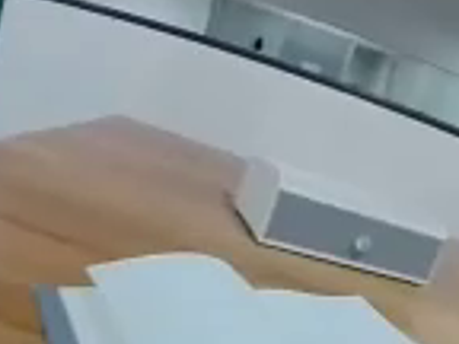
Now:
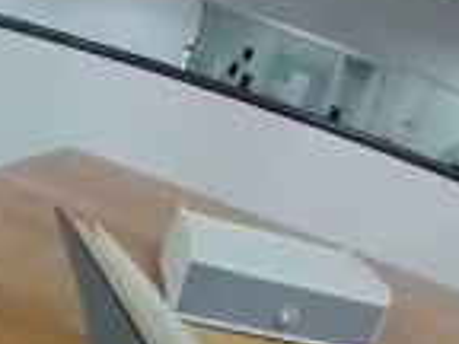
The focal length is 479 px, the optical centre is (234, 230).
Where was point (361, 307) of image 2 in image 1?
[423, 239]
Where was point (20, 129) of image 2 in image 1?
[70, 99]
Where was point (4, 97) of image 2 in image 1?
[54, 69]
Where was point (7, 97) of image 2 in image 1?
[57, 69]
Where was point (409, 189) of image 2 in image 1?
[447, 157]
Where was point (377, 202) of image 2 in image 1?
[411, 168]
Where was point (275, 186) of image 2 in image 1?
[316, 152]
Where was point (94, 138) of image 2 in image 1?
[142, 107]
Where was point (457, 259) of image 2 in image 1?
out of view
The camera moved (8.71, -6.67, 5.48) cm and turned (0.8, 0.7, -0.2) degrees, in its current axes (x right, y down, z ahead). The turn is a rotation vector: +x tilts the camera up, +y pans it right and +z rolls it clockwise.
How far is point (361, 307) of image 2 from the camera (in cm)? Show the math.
In image 1: (423, 239)
Lens distortion: too large to triangulate
Depth ≈ 53.0 cm
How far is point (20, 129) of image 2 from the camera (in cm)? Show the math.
In image 1: (70, 99)
Lens distortion: too large to triangulate
Depth ≈ 103.0 cm
